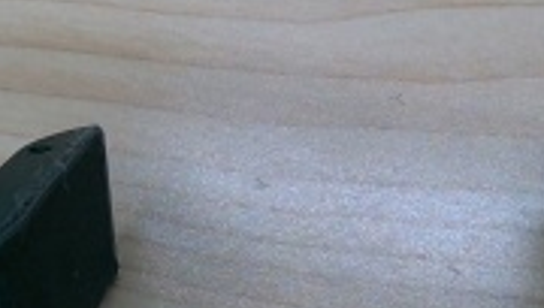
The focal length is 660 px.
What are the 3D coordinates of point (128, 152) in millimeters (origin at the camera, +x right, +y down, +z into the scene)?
(-24, 0, 112)

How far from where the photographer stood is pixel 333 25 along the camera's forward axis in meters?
0.122

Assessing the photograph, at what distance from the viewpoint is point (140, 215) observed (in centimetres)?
10.6

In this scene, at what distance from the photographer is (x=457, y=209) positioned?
0.105m

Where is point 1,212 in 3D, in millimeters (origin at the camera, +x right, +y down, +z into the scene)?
(-27, 6, 68)

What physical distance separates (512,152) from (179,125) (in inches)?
2.23

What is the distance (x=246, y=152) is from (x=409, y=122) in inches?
1.12

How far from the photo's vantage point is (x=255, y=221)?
0.105 m

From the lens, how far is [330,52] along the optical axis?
0.120 m

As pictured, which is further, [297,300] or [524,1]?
[524,1]

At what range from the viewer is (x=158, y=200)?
0.352 ft

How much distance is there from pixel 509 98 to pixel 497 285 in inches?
1.35

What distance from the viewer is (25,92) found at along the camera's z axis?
0.387 feet

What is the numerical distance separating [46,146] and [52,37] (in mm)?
46

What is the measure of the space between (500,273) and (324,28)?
0.053 m

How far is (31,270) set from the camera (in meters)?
0.069

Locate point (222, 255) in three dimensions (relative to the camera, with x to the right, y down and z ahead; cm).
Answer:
(-0.8, 1.6, 10.3)

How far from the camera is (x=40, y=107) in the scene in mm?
116

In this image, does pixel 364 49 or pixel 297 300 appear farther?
pixel 364 49
